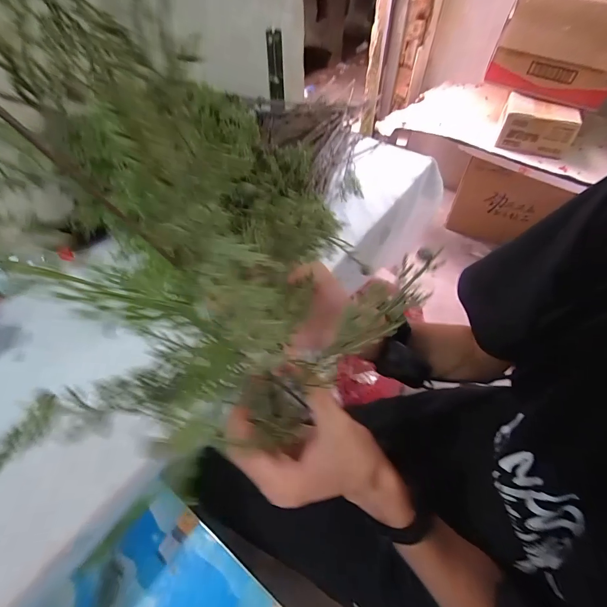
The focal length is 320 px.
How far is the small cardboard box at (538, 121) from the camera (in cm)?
115.9
